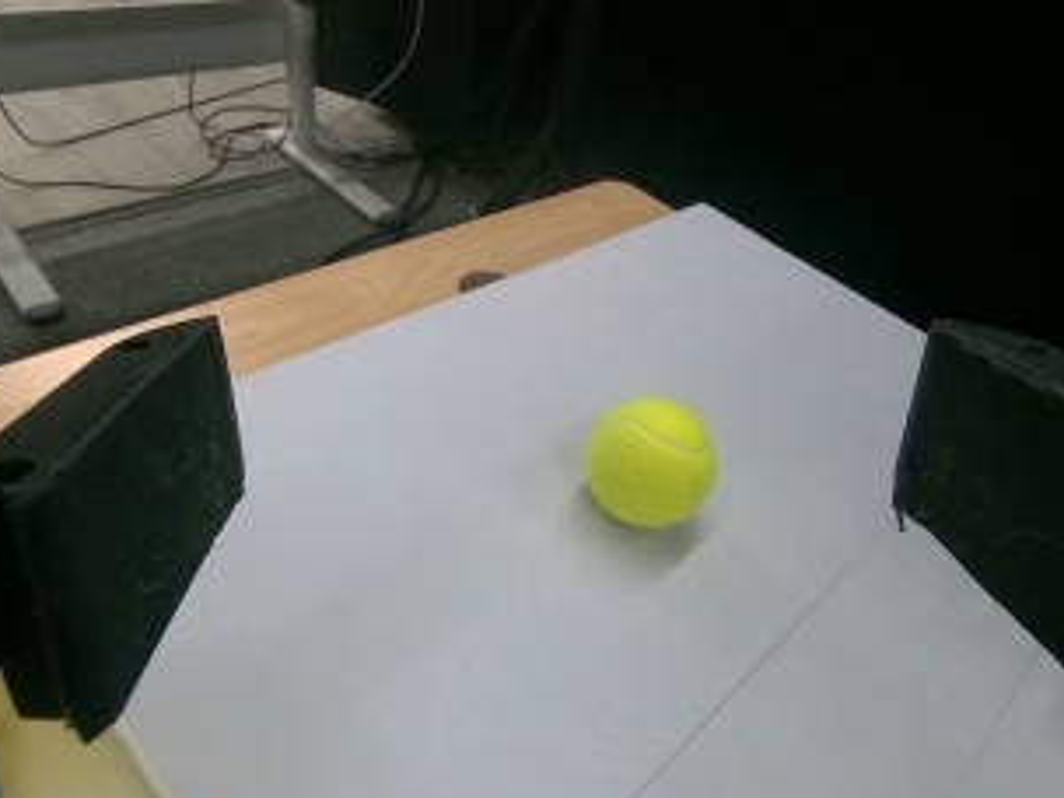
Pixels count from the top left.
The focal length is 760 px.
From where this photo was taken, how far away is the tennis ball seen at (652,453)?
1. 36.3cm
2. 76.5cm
1. 36.3cm
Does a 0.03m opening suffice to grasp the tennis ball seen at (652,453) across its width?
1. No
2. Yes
1. No
